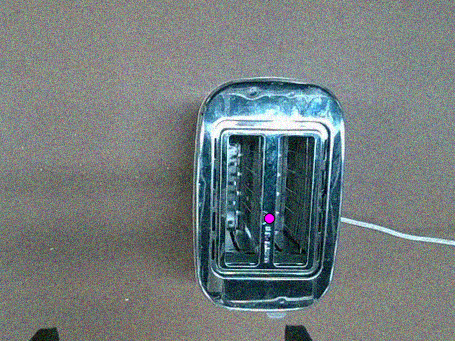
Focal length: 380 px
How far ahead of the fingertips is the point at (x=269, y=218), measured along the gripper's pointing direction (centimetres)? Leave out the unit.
23.9

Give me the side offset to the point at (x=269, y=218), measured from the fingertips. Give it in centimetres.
right: 8.9

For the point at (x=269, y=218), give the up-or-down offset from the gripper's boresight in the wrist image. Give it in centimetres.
up: 0.7

